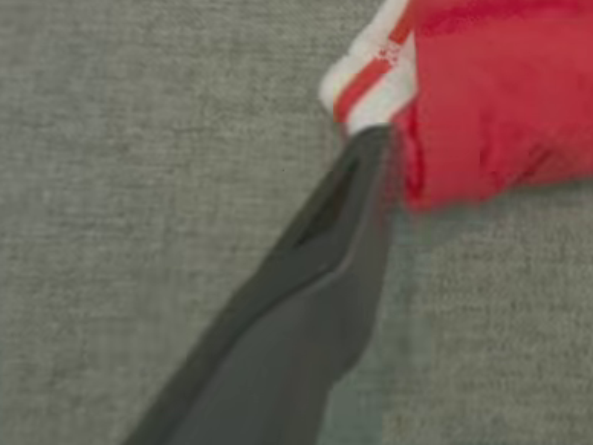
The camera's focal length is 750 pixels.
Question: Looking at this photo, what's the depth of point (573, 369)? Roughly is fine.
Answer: 12 centimetres

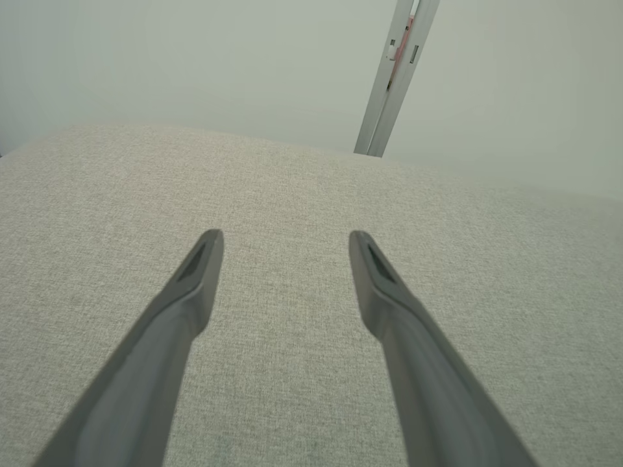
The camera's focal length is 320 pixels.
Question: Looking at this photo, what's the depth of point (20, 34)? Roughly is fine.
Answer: 60 centimetres

